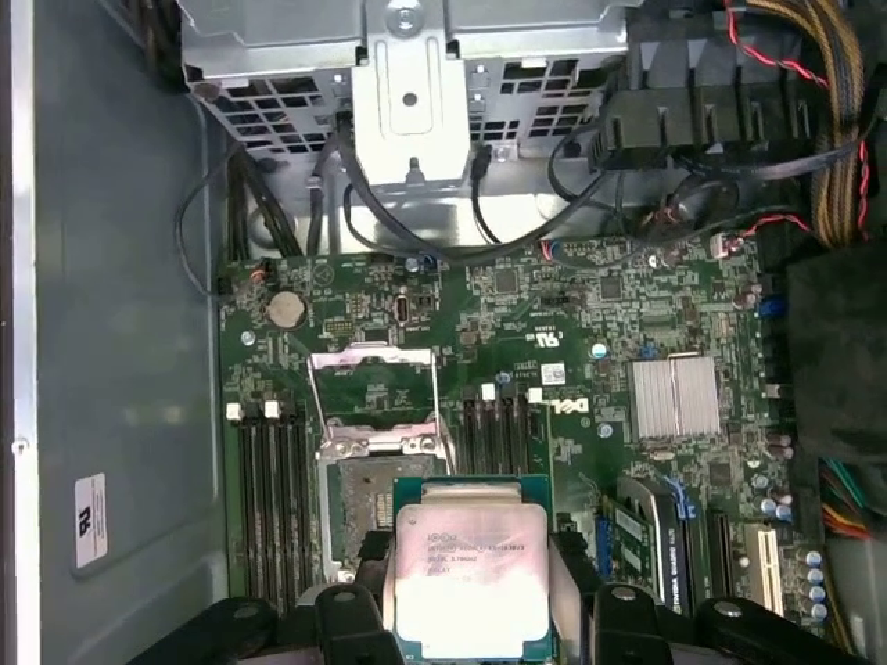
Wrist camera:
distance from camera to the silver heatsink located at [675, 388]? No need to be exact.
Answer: 29 cm
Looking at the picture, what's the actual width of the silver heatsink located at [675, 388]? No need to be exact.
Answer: 4 cm
